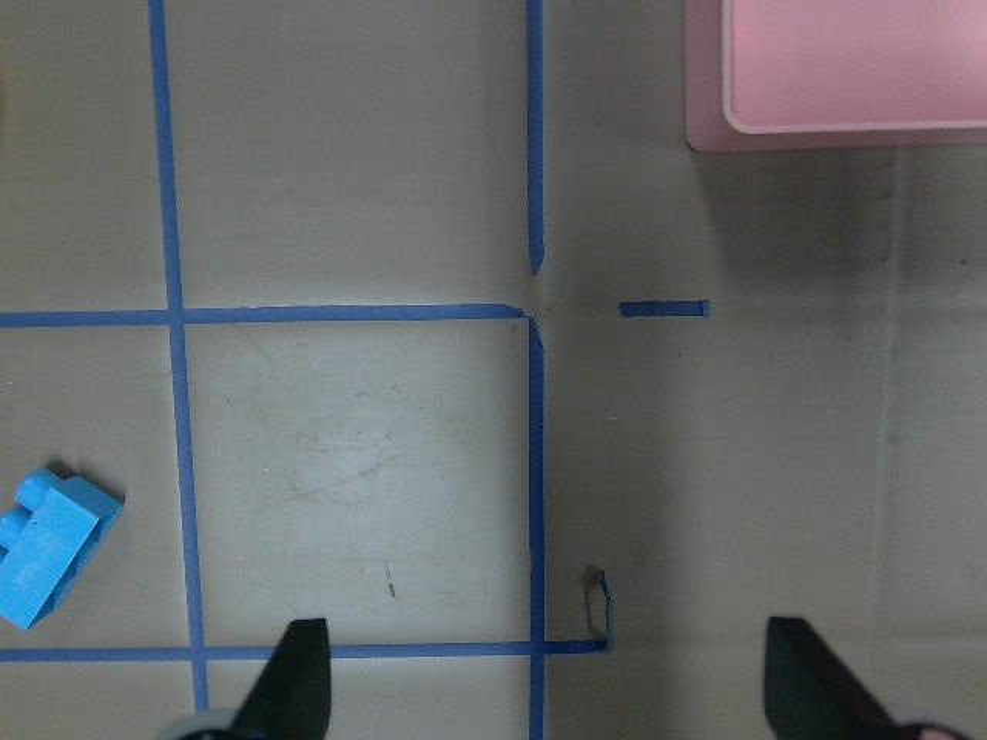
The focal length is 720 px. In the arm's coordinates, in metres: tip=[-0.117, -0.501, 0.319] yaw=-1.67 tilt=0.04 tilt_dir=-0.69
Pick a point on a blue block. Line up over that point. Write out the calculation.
Blue block: pixel (50, 535)
Going straight down, the gripper lands at: (509, 418)
Error right in the image ≈ -0.299 m
Error up in the image ≈ -0.067 m
Image right, in the arm's axes = (cos(yaw), sin(yaw)) = (cos(-1.67), sin(-1.67)) = (-0.099, -0.995)
Image up, in the arm's axes = (-sin(yaw), cos(yaw)) = (0.995, -0.099)
Move = error right × image right + error up × image up = -0.299 × (-0.099, -0.995) + (-0.067) × (0.995, -0.099) = (-0.037, 0.304) m
Target = tip + move = (-0.117, -0.501) + (-0.037, 0.304) = (-0.154, -0.197) m
Length of the move = √((-0.037)² + 0.304²) = 0.306 m
Lined up before moving (within 0.02 m)? 0.306 ≥ 0.02, so no
